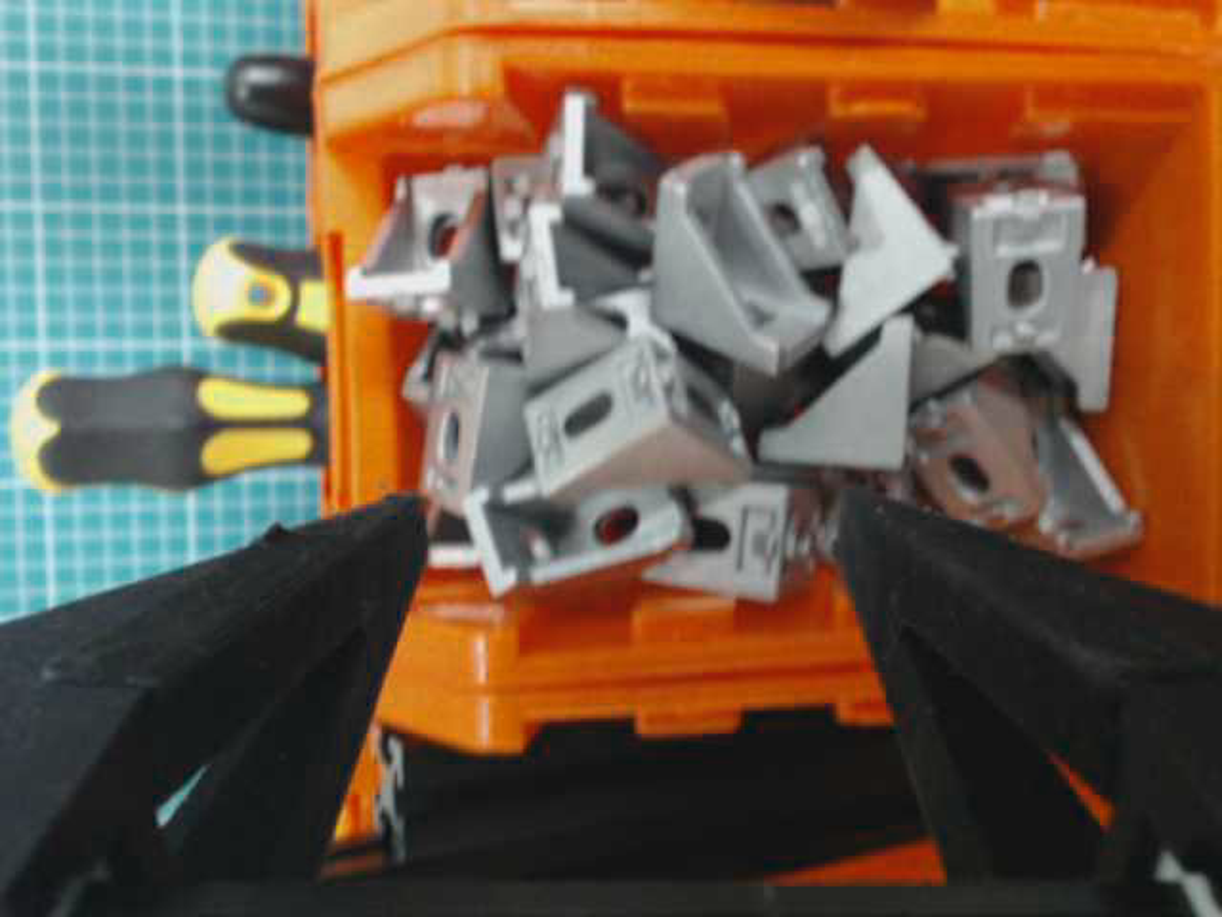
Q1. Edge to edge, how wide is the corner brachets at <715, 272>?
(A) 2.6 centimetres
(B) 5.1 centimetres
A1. A

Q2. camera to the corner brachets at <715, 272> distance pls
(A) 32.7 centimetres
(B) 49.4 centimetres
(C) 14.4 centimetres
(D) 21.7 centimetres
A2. D

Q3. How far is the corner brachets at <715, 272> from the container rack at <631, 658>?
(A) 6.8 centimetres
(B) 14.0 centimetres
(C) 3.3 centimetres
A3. A

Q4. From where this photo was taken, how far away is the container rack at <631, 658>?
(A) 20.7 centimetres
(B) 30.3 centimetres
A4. A

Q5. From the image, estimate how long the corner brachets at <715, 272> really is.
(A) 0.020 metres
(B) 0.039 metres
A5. B

